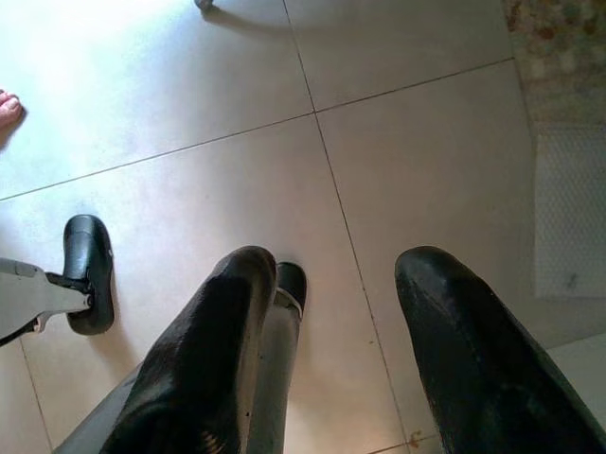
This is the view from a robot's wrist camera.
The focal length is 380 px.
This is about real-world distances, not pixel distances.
Point <7, 274> and point <115, 331> are 248 mm apart.
Along the camera's viewing axis, point <340, 432> is 658 mm out.
Relative to the camera, point <7, 274> sits at a depth of 425 mm.
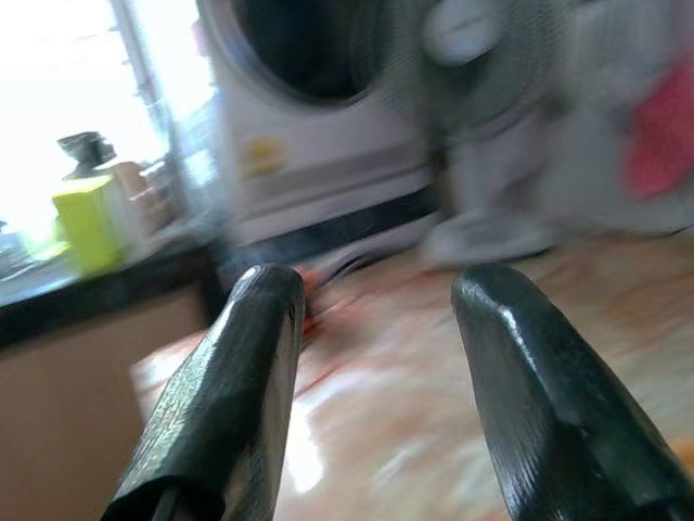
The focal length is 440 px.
Point <421, 314> and point <336, 492> are 341 mm apart.
Along the camera's viewing axis, point <223, 335> is 70 mm out.
Relative to the camera, point <159, 68> sits at a depth of 1231 mm.
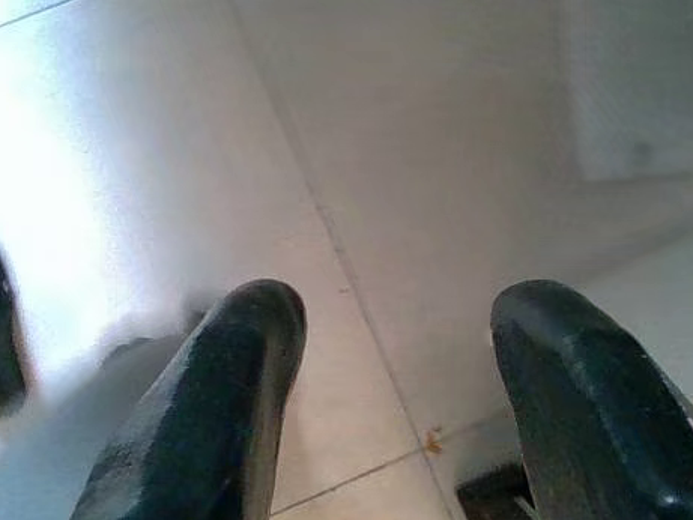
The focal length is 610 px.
Point <221, 260> and point <514, 390> are 567 mm apart.
Along the camera's viewing axis, point <540, 347> is 82 mm out.
Relative to the camera, point <239, 385> sits at a depth of 68 mm.
